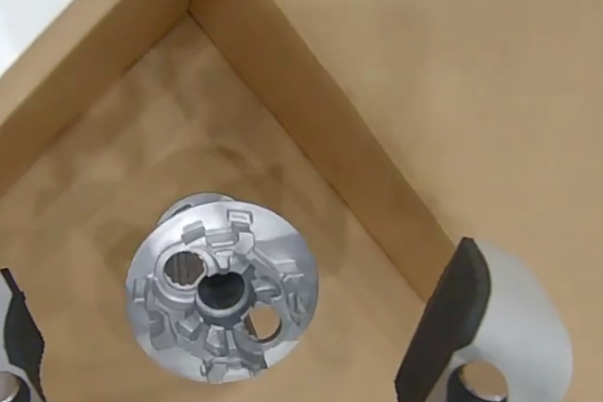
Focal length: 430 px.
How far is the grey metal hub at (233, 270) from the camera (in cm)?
12.9
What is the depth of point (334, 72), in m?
0.11
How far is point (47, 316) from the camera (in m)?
0.19
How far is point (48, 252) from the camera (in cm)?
18.1
